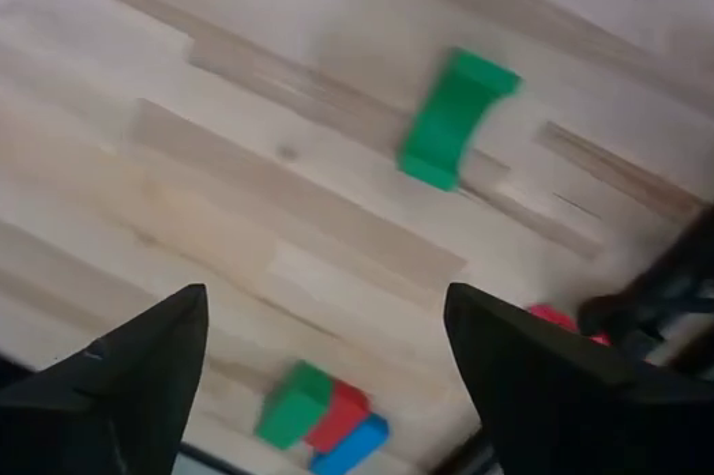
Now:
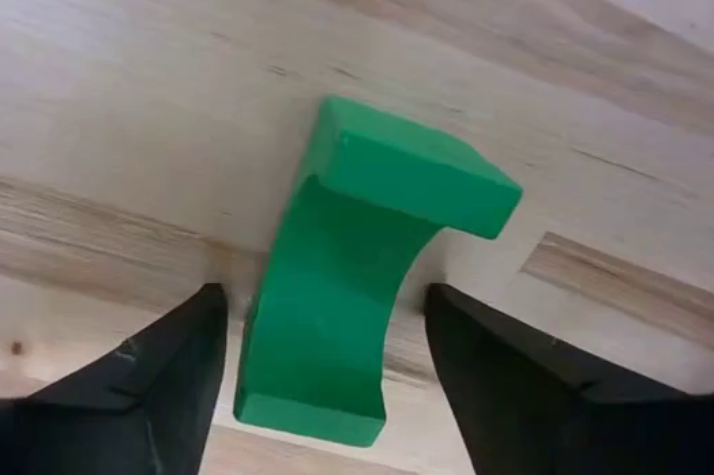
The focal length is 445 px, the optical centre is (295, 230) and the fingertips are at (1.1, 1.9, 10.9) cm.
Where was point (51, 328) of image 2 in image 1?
[309, 146]
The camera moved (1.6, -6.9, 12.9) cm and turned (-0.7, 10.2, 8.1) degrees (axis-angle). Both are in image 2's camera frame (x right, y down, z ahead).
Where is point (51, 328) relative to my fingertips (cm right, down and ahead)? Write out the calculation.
In image 1: (309, 146)
Lens distortion: small
Corrected for the turn = (309, 146) rotated by (0.7, -10.2, -8.1) degrees = (217, 144)
Disparity in y = 144 - 328 = -184 px
Pixels from centre = 144 - 230 = -86 px
Depth = (focal length * move down - pixels from centre * move ahead) / disparity = (445 * (-6.9) - (-86) * 12.9) / (-184) = (-3070.5 - (-1109.4)) / (-184) = -1961.1 / (-184) = 10.7 cm
Right of the camera = (x - centre x) * depth / focal length = (51 - 295) * 10.7 / 445 = -5.9 cm
Down from the camera = (y - centre y) * depth / focal length = (328 - 230) * 10.7 / 445 = 2.4 cm
Offset = (right, down, depth) - fingertips = (-5.9, 2.4, 10.7) - (1.1, 1.9, 10.9) = (-7.0, 0.5, -0.2) cm
Would the fingertips close on that exact spot? no
